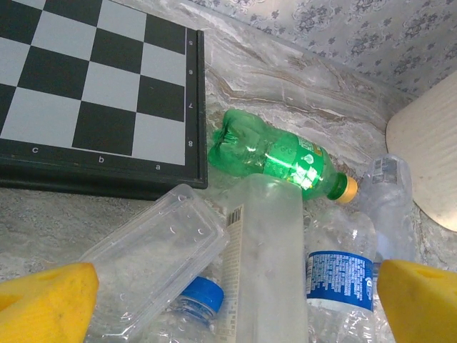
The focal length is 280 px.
In Hebrew reading order, which of the green bottle at pixel (250, 146) or the labelled bottle at pixel (340, 239) would be read first?
Answer:
the labelled bottle
Is the chessboard at pixel (102, 76) closest to the right or left edge of the photo?
Answer:
left
If the labelled bottle at pixel (340, 239) were knocked directly away from the green bottle at pixel (250, 146), would it slide toward the left or right edge of the picture?
Answer:
right
